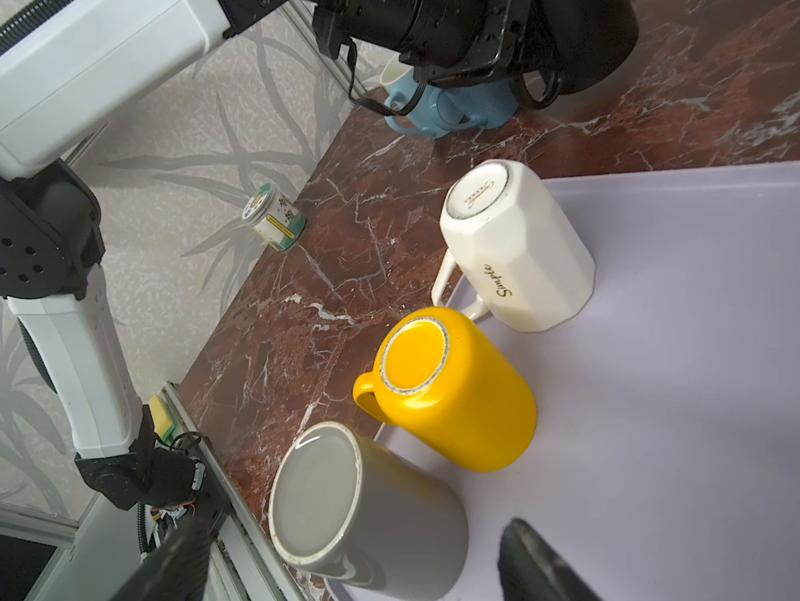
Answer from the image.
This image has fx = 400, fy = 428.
Q1. For the yellow mug at (442, 387) to switch to the other side of the gripper, must it move left or right in the camera's view?
A1. left

Q2. Turn the image a quarter turn anticlockwise: which of the base-up grey mug at (368, 522) or the yellow mug at (442, 387) is then nearer the left-hand edge?
A2. the yellow mug

